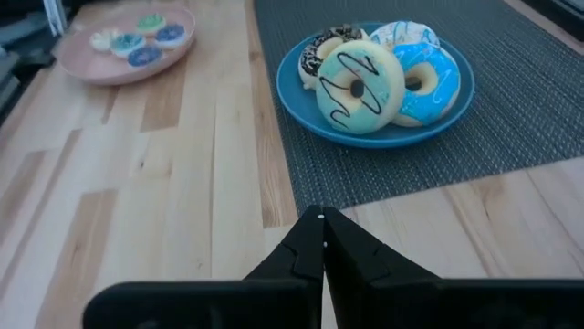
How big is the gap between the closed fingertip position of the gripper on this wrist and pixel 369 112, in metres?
0.171

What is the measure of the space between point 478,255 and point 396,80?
147 mm

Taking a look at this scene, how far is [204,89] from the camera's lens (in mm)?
376

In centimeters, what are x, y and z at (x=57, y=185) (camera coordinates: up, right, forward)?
(-1.9, -24.1, 30.2)

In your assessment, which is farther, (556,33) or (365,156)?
(556,33)

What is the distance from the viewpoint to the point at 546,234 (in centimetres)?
22.1

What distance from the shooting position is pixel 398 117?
27.4 cm

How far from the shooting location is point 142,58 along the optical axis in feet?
1.307

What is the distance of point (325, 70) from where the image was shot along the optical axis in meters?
0.273

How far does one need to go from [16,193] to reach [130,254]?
0.163 m

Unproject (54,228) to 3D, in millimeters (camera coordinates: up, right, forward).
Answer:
(-57, -219, 270)

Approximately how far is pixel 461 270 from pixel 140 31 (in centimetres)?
51.4

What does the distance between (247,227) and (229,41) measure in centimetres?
31.0

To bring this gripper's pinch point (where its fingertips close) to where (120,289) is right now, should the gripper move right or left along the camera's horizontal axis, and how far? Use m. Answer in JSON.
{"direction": "left", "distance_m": 0.031}

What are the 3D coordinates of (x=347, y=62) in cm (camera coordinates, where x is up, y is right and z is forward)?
(9.0, 4.7, 25.6)

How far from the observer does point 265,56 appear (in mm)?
407

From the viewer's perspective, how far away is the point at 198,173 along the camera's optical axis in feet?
0.959

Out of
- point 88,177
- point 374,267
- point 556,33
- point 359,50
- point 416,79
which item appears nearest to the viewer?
point 374,267

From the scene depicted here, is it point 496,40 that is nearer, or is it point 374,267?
point 374,267

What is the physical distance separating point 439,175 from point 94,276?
30.2cm

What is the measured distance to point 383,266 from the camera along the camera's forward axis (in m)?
0.063

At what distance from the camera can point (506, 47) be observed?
1.189 feet

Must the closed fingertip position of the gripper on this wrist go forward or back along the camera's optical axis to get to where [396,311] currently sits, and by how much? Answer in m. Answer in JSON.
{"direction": "back", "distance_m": 0.062}

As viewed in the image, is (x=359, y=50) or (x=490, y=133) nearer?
(x=359, y=50)

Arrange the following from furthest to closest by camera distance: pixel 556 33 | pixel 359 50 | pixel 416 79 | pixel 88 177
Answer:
1. pixel 556 33
2. pixel 88 177
3. pixel 416 79
4. pixel 359 50

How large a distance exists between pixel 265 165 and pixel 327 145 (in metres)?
0.064

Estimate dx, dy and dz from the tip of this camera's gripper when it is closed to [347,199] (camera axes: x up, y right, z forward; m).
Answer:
(-0.010, 0.036, 0.148)
